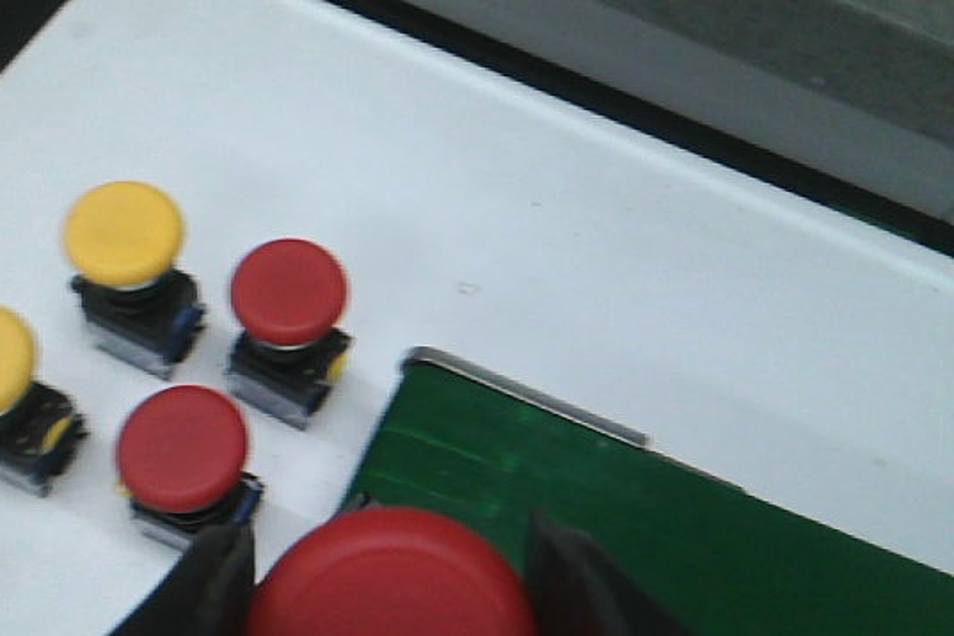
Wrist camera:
* **the yellow button seen at (x=123, y=235) aperture needed:** 0.035 m.
